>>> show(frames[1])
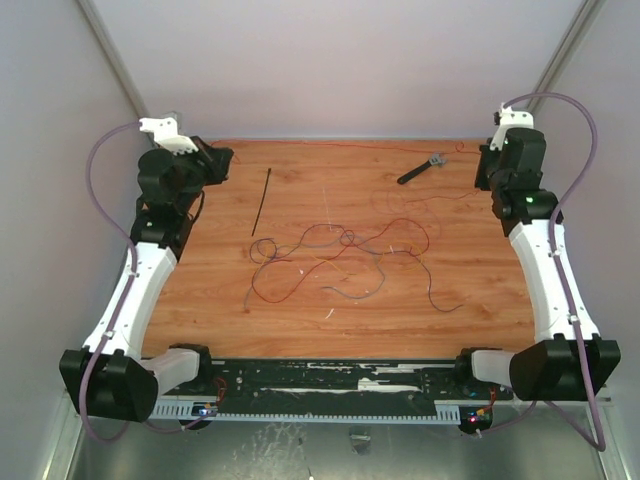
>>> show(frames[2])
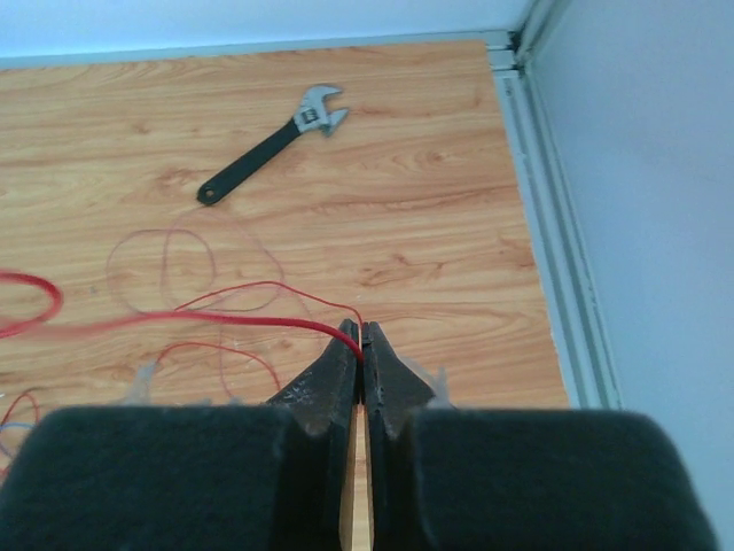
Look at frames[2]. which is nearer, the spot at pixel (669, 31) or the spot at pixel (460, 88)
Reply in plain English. The spot at pixel (669, 31) is the nearer one.
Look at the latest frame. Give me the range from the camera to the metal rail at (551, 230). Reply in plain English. 490 millimeters, roughly.
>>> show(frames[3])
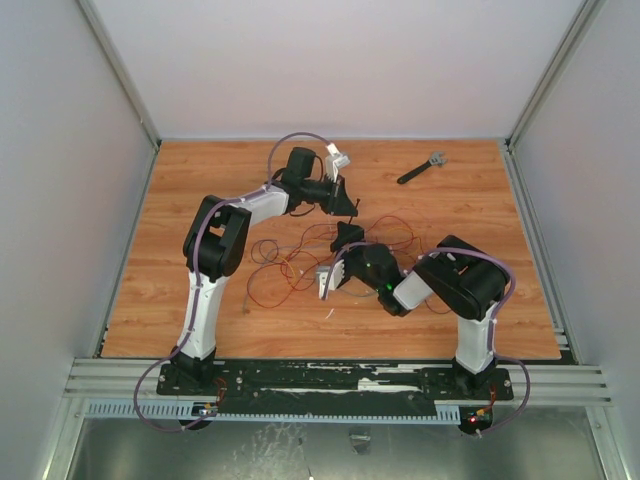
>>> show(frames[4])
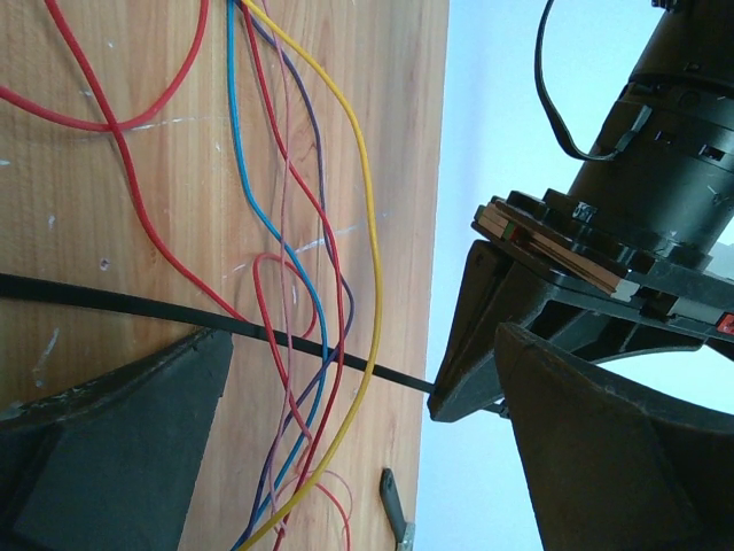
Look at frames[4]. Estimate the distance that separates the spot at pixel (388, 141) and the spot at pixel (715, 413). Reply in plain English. I get 281 millimeters.
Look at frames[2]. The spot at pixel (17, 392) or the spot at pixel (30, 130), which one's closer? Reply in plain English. The spot at pixel (17, 392) is closer.
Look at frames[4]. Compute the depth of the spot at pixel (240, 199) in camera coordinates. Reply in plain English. About 161 millimeters.
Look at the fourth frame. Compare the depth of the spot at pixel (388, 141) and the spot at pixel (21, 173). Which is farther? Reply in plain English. The spot at pixel (388, 141) is deeper.
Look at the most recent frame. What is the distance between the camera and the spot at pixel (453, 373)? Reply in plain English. Somewhere near 187 millimeters.
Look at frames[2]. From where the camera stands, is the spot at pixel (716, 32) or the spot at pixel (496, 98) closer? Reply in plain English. I'd say the spot at pixel (716, 32).
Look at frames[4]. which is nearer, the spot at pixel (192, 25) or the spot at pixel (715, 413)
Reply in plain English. That's the spot at pixel (715, 413).
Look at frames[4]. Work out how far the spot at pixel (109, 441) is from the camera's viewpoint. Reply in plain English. The spot at pixel (109, 441) sits about 78 millimeters away.
